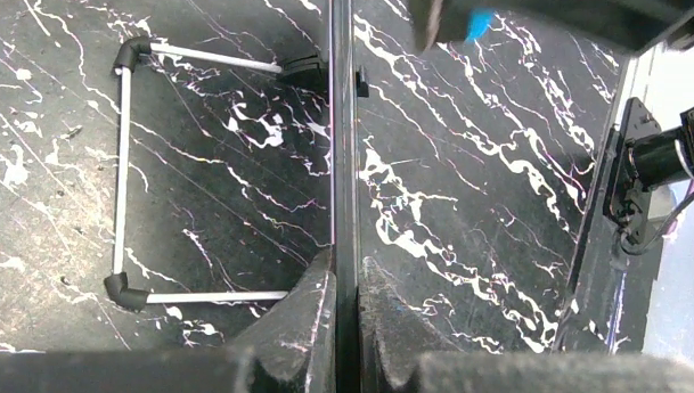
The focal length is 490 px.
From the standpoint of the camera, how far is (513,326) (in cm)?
42.1

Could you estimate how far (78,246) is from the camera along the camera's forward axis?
26.1cm

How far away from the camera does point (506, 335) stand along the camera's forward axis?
414 millimetres

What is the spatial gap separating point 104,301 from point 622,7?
0.900 ft

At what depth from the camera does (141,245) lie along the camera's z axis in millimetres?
278

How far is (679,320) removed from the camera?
0.572 meters

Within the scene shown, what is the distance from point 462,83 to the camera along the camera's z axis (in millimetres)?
462

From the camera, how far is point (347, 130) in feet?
0.417

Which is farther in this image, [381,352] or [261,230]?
[261,230]

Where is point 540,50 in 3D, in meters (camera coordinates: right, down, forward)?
(0.218, -0.164, 0.550)

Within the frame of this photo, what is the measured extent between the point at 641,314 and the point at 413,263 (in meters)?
0.320

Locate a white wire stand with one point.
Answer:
(123, 173)

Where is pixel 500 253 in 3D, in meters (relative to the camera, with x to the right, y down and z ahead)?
(0.137, 0.051, 0.435)

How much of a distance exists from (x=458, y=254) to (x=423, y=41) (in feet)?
0.807

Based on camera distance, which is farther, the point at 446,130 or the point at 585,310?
the point at 585,310

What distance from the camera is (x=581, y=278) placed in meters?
0.488

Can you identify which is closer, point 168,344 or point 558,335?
point 168,344

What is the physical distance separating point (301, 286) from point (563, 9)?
0.143 m
